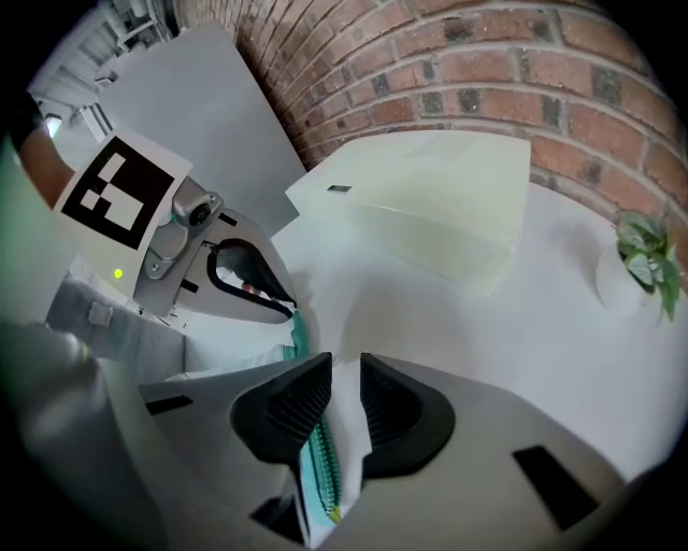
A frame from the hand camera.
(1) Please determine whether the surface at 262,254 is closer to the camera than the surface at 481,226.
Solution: No.
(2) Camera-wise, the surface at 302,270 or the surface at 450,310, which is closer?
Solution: The surface at 450,310.
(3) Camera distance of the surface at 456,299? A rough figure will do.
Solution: Around 11 cm.
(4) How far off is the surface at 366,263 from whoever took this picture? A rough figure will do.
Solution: Around 17 cm.
